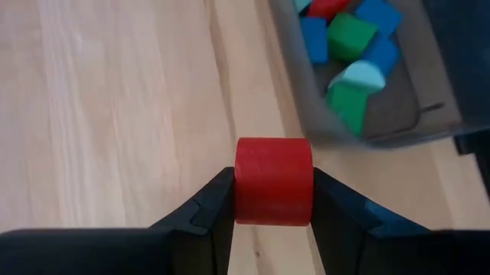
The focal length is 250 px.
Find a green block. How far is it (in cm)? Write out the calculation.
Location: (351, 31)
Edge pixels: (329, 30), (367, 46)
Size in pixels = sqrt((367 - 329)^2 + (46 - 30)^2) = 41 px
True size: about 3.5 cm
Depth = focal length * true size / size in pixels = 250 * 3.5 / 41 = 21.3 cm
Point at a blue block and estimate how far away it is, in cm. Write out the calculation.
Location: (314, 25)
Edge pixels: (313, 18), (315, 63)
Size in pixels = sqrt((315 - 313)^2 + (63 - 18)^2) = 45 px
True size: about 4.0 cm
Depth = focal length * true size / size in pixels = 250 * 4.0 / 45 = 22.2 cm
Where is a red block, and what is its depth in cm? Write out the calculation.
Location: (272, 160)
Edge pixels: (273, 138), (273, 224)
Size in pixels = 224 - 138 = 86 px
True size: about 3.4 cm
Depth = focal length * true size / size in pixels = 250 * 3.4 / 86 = 9.9 cm
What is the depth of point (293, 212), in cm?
9.2
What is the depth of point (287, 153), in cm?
9.7
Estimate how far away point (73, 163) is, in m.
0.194
